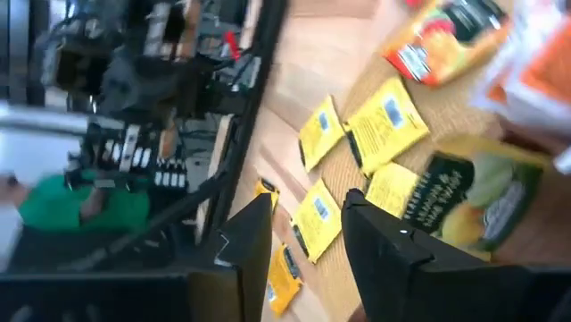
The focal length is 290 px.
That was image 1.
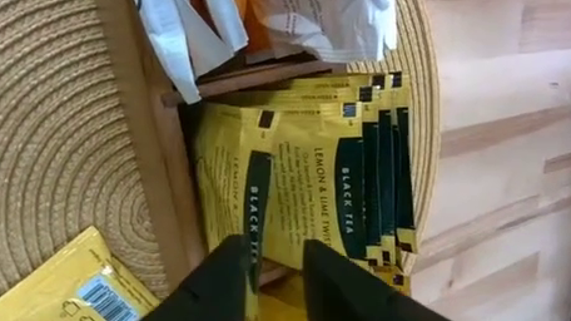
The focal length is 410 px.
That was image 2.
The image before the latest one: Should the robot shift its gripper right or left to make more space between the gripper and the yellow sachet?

Left.

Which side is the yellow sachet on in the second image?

Left.

